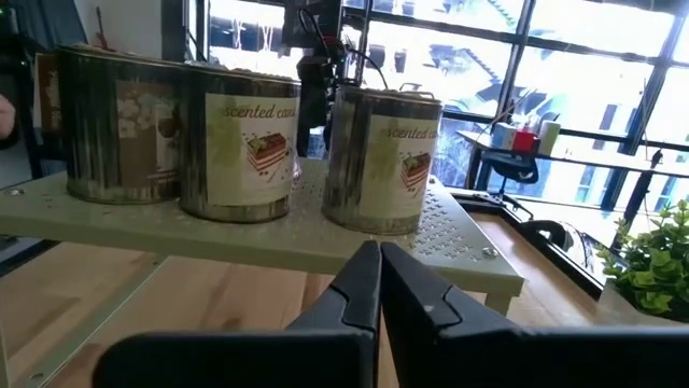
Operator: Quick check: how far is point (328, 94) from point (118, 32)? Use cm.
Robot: 291.5 cm.
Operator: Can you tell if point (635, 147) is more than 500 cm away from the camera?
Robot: No.
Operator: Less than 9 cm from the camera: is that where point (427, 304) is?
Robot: Yes.
